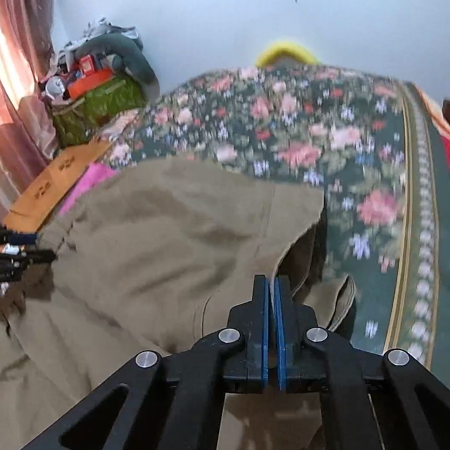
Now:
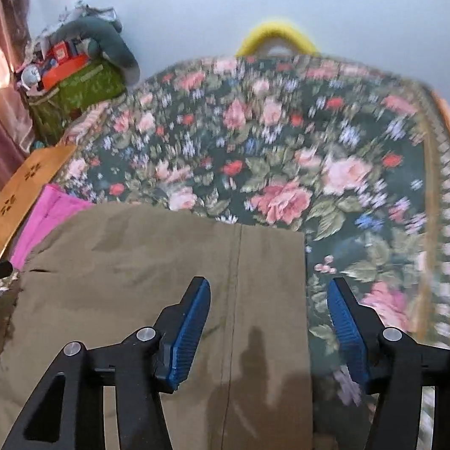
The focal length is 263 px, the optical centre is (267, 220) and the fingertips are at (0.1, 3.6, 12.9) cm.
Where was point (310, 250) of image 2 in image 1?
[323, 180]
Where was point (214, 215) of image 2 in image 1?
[252, 161]
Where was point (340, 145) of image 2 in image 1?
[341, 119]
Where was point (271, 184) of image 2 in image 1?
[292, 146]
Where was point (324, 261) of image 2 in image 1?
[334, 183]
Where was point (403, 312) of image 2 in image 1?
[393, 207]
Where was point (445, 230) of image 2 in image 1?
[420, 160]
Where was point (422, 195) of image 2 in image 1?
[402, 142]
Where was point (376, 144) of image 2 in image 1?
[367, 116]
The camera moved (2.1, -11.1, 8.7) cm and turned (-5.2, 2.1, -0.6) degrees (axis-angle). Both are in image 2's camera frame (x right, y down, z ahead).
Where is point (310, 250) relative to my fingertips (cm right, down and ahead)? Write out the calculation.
In image 1: (323, 180)
Lens distortion: small
Without the rotation = (323, 180) rotated by (5.2, -2.1, 0.6) degrees = (314, 156)
Shift in y = 156 - 250 = -94 px
Pixels from centre = 156 - 220 = -64 px
Depth = (focal length * move down - pixels from centre * move ahead) / shift = (263 * (-11.1) - (-64) * 8.7) / (-94) = (-2919.3 - (-556.8)) / (-94) = -2362.5 / (-94) = 25.1 cm
Right of the camera = (x - centre x) * depth / focal length = (310 - 267) * 25.1 / 263 = 4.1 cm
Down from the camera = (y - centre y) * depth / focal length = (250 - 220) * 25.1 / 263 = 2.9 cm
From the fingertips = (right, down, depth) - fingertips = (4.1, 2.9, 25.1) - (0.1, 3.6, 12.9) = (4.0, -0.7, 12.2) cm
If I closed now, would that point be between the fingertips? no
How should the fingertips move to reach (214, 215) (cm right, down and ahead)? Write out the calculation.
In image 1: (252, 161)
Lens distortion: small
Without the rotation = (252, 161) rotated by (5.2, -2.1, 0.6) degrees = (243, 135)
Shift in y = 135 - 215 = -80 px
Pixels from centre = 135 - 220 = -85 px
Depth = (focal length * move down - pixels from centre * move ahead) / shift = (263 * (-11.1) - (-85) * 8.7) / (-80) = (-2919.3 - (-739.5)) / (-80) = -2179.8 / (-80) = 27.2 cm
Right of the camera = (x - centre x) * depth / focal length = (214 - 267) * 27.2 / 263 = -5.5 cm
Down from the camera = (y - centre y) * depth / focal length = (215 - 220) * 27.2 / 263 = -0.5 cm
From the fingertips = (right, down, depth) - fingertips = (-5.5, -0.5, 27.2) - (0.1, 3.6, 12.9) = (-5.6, -4.1, 14.3) cm
If I closed now, would that point be between the fingertips? no
